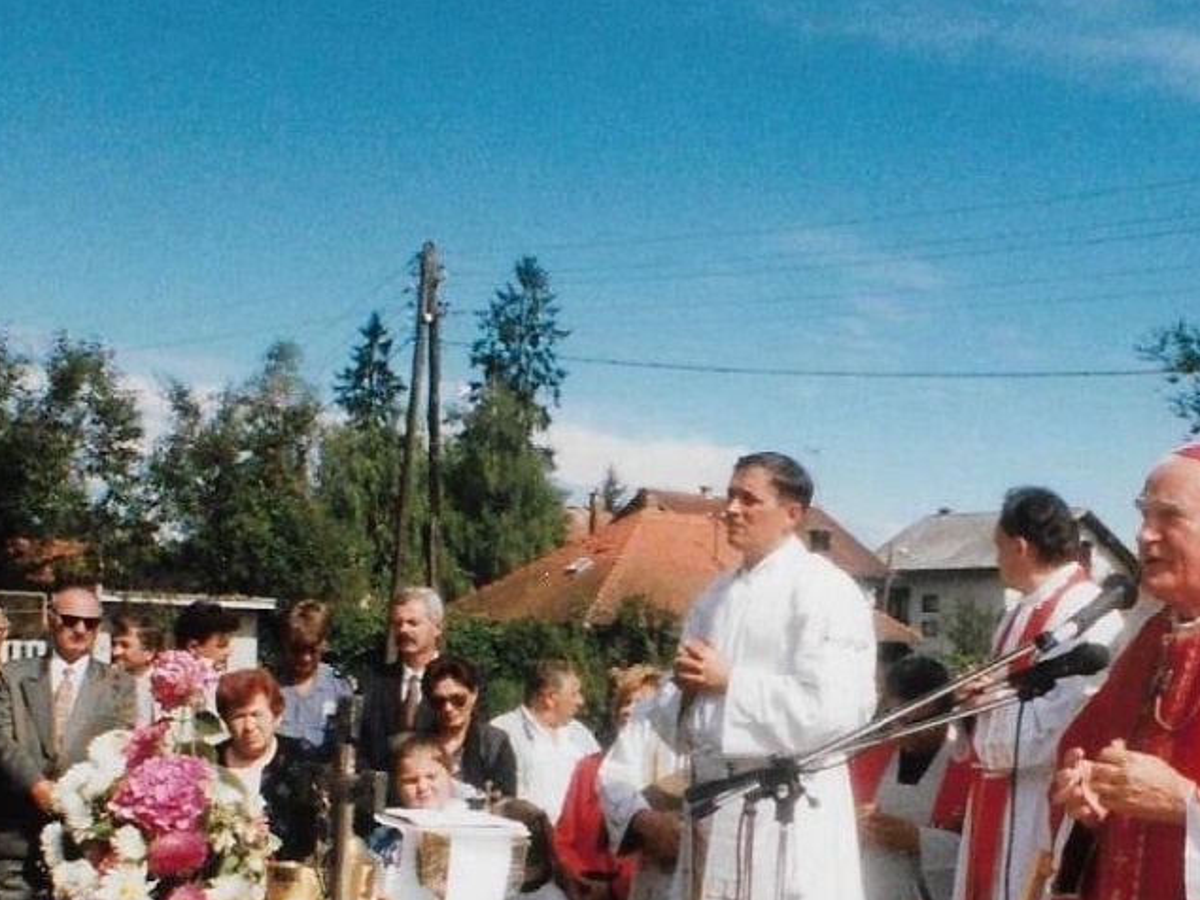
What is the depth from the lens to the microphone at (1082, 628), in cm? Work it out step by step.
Opposite edges: (1034, 664), (1136, 580)
Actual size across the line of sight ≈ 28.4 cm
Apparent size = √((1136 − 1034)² + (664 − 580)²) = 132 px
Focal length ≈ 1980 px
Depth = focal length × actual size ÷ apparent size = 1980 × 28.4 ÷ 132 = 426.0 cm
